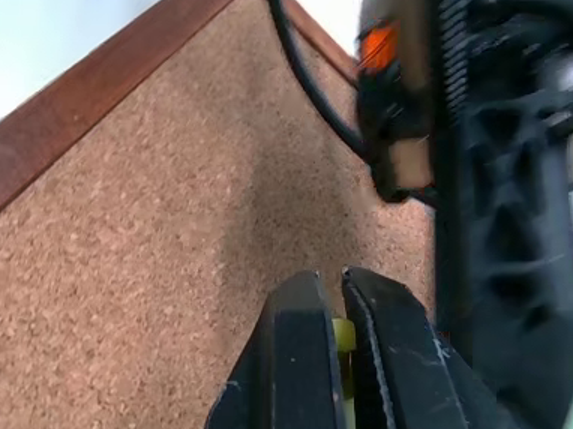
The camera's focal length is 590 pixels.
| nearest to cam (the surface at x=287, y=83|the surface at x=14, y=351) | The surface at x=14, y=351 |
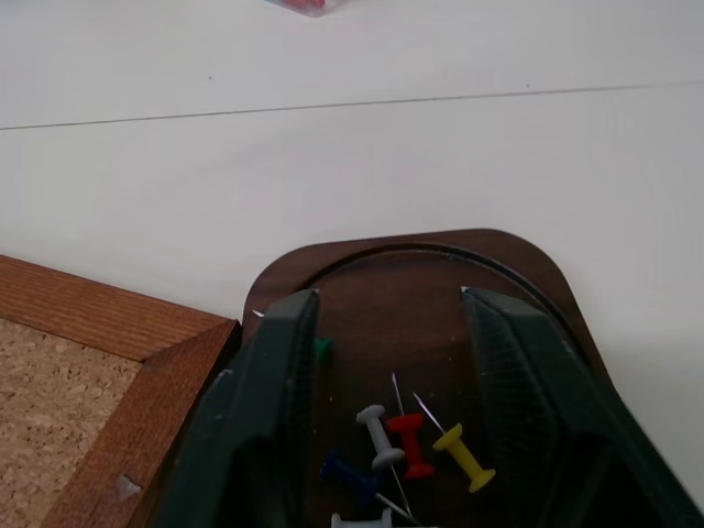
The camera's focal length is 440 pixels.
| nearest to cam (the surface at x=529, y=400|the corkboard at x=66, y=396) | The surface at x=529, y=400 |
